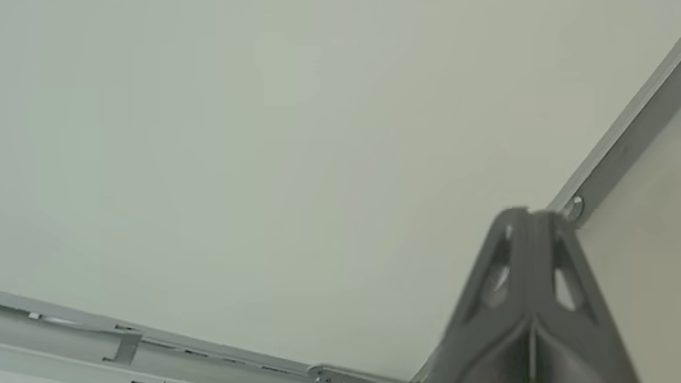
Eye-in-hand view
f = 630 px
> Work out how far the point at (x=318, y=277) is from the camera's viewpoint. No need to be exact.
Looks like 87 cm.
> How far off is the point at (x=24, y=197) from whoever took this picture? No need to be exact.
80 cm or so.
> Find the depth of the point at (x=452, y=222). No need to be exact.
80 cm from the camera.
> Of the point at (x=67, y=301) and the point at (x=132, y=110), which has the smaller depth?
It looks like the point at (x=132, y=110) is nearer.
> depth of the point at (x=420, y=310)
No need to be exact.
Estimated at 91 cm.
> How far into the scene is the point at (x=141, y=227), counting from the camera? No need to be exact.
82 cm, roughly.
